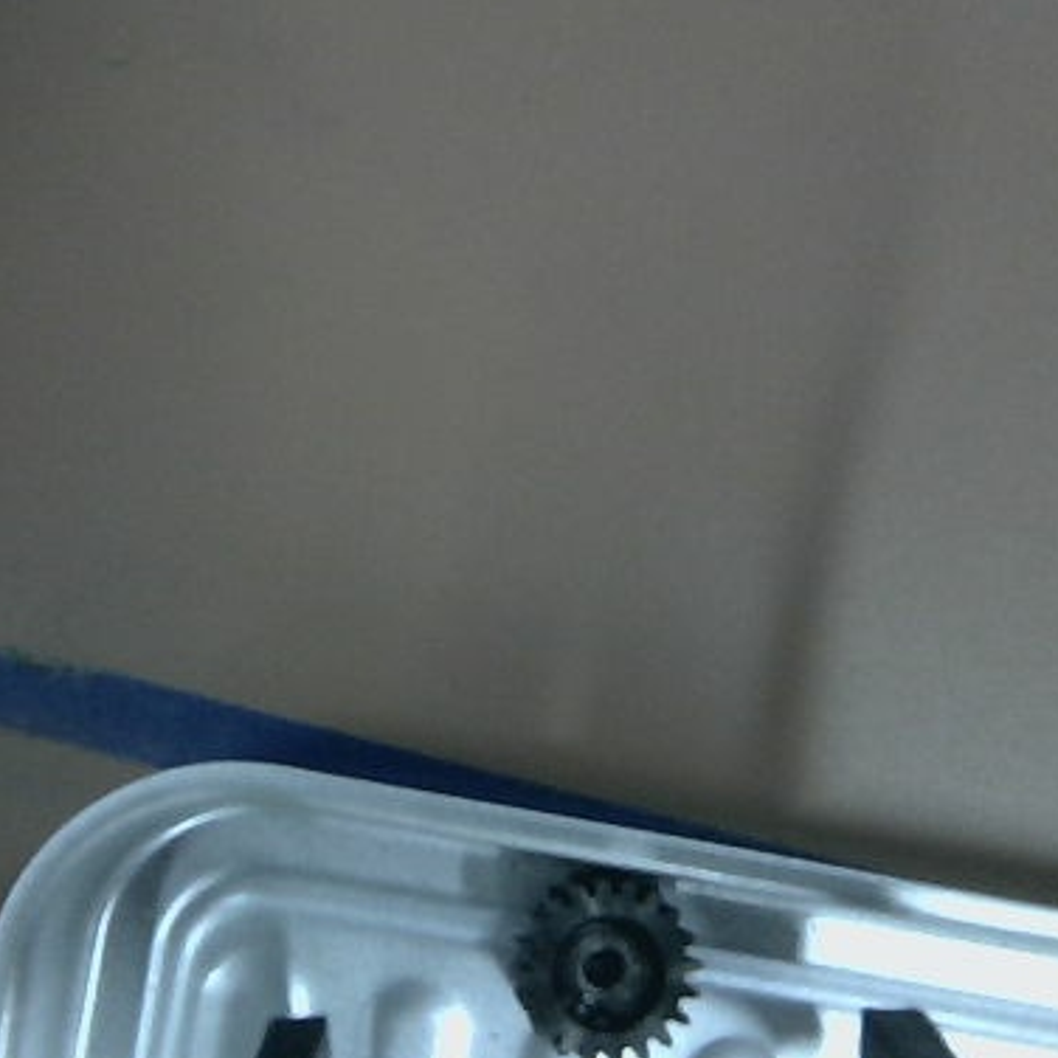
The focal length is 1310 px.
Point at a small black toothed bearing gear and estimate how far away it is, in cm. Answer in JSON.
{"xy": [606, 963], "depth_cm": 15.6}
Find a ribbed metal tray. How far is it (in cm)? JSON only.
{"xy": [223, 899], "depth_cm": 16.0}
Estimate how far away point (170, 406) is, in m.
0.16
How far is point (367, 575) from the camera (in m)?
0.16
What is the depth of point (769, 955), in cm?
16.1
